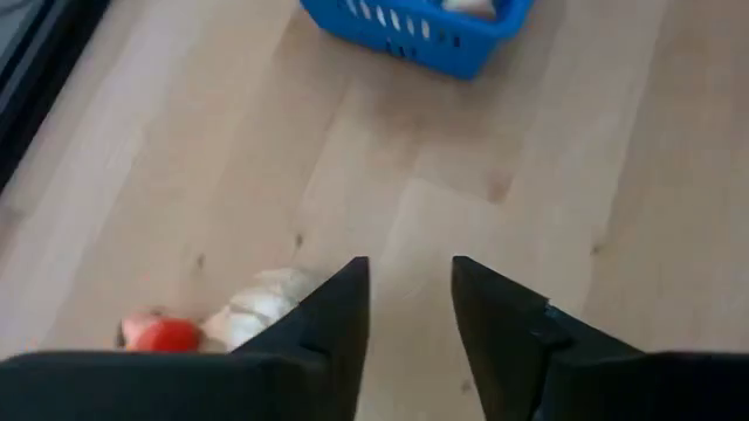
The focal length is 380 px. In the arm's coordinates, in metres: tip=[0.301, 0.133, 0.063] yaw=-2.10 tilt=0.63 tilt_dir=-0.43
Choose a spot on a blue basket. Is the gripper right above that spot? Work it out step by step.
Blue basket: pixel (440, 39)
Going straight down, the gripper lands at: (411, 296)
Offset right in the image ~ 0.016 m
Offset up in the image ~ 0.105 m
Image right, in the arm's axes = (cos(yaw), sin(yaw)) = (cos(-2.10), sin(-2.10)) = (-0.505, -0.863)
Image up, in the arm's axes = (-sin(yaw), cos(yaw)) = (0.863, -0.505)
Move = offset right * image right + offset up * image up = 0.016 * (-0.505, -0.863) + 0.105 * (0.863, -0.505) = (0.083, -0.067) m
Target = tip + move = (0.301, 0.133) + (0.083, -0.067) = (0.384, 0.066) m
Distance to move = sqrt(0.083**2 + (-0.067)**2) = 0.107 m
Lined up (within 0.02 m)? 0.107 >= 0.02, so no
